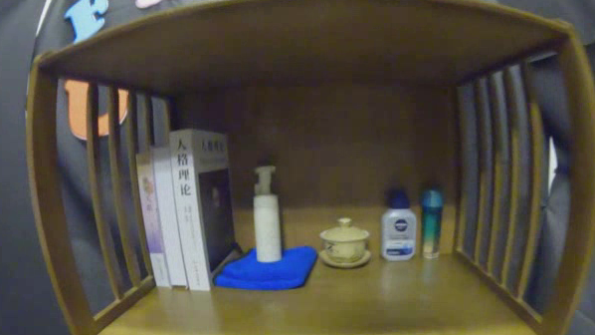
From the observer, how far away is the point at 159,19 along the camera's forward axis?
0.27 metres

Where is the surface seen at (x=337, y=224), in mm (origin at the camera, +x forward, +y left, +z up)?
(573, -74, -118)

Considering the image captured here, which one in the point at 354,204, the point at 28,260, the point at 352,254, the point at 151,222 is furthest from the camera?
the point at 28,260

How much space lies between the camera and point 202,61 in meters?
0.41

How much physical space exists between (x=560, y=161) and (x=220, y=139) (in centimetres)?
94.4

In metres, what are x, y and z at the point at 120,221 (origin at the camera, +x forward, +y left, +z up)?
(0.406, 0.254, -0.075)

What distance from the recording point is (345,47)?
0.39m

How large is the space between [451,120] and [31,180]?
646 millimetres

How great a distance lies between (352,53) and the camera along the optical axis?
16.27 inches

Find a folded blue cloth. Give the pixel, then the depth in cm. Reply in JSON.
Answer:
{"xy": [268, 271], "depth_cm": 45.3}

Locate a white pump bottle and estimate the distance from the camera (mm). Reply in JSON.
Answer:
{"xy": [268, 218], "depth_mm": 539}

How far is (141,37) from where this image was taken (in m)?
0.29

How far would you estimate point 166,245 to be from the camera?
442 mm

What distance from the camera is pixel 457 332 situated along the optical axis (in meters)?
0.27

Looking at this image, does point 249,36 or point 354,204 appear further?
point 354,204

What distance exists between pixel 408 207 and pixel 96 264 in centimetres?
111.3

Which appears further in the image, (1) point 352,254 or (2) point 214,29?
(1) point 352,254

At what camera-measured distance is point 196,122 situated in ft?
1.95

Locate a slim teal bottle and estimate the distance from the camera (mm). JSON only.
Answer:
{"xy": [431, 221], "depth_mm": 539}

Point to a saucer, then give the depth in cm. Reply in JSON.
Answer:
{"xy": [344, 261], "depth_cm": 49.9}

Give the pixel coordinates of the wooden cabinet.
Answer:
[577, 179]

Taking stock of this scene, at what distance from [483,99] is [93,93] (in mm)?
555
